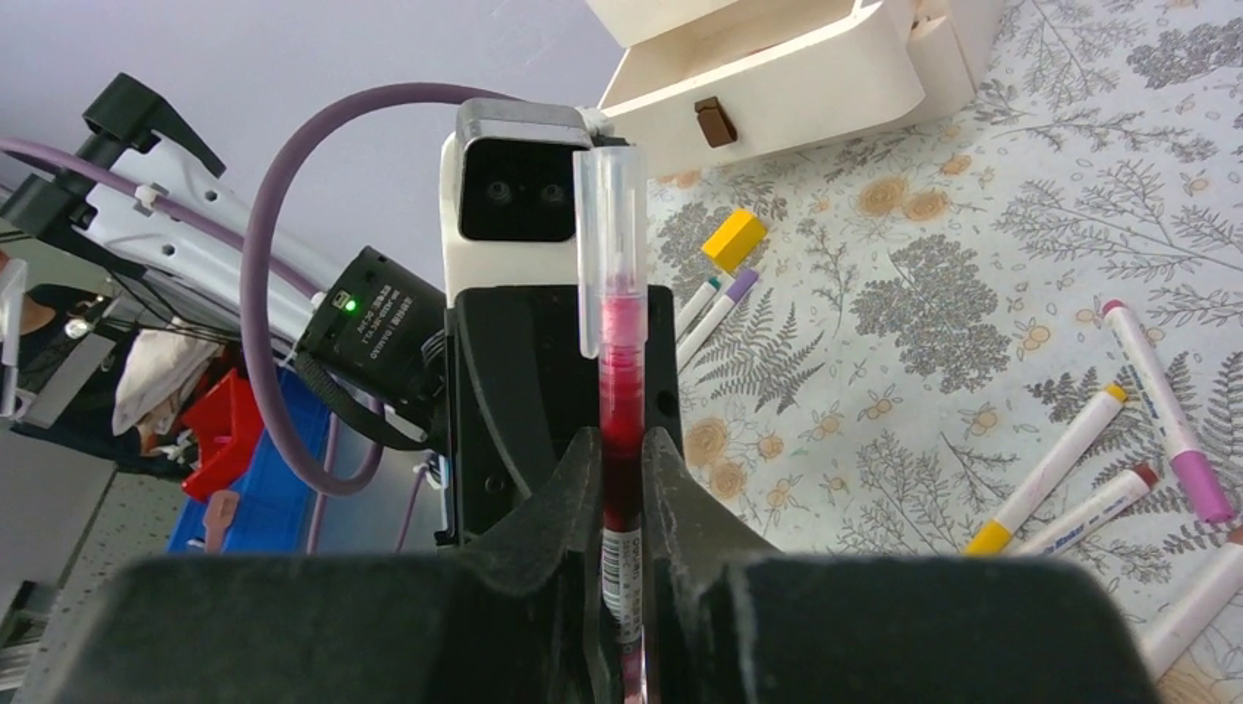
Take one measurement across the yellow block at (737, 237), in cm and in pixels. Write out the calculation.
Physical size ≈ 5.3 cm
Edges: (714, 263), (755, 217)
Size in the image = √((755 − 714)² + (263 − 217)²) = 62 px
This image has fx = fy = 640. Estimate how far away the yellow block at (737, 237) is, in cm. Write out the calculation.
Depth = focal length × physical size / size in the image = 640 × 5.3 / 62 = 54.7 cm
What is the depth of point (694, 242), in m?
0.62
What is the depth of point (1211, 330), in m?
0.31
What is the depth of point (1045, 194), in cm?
41.0
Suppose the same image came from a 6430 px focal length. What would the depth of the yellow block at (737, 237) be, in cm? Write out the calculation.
Depth = focal length × physical size / size in the image = 6430 × 5.3 / 62 = 549.7 cm
